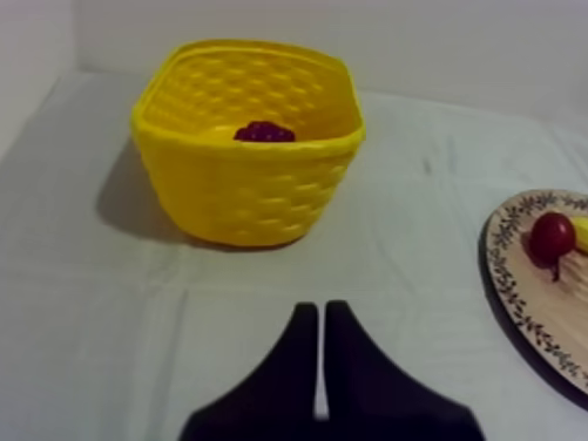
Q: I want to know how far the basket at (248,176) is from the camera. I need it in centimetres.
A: Around 33.4 cm.
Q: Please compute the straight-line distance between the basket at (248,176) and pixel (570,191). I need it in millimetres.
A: Around 439 mm.
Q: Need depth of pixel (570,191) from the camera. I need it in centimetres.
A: Around 51.8 cm.
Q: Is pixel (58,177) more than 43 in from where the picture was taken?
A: No.
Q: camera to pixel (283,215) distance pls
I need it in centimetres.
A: Around 37.3 cm.
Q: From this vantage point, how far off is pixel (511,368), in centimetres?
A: Around 32.7 cm.
